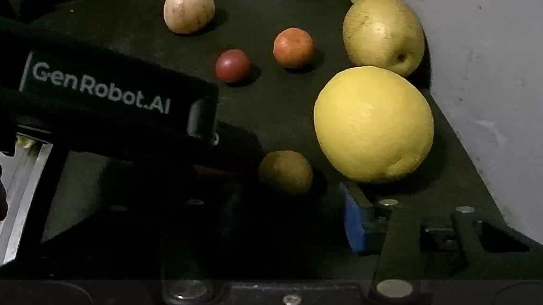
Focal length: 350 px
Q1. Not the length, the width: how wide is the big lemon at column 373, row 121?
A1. 0.056m

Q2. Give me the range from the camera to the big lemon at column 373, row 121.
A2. 0.151m

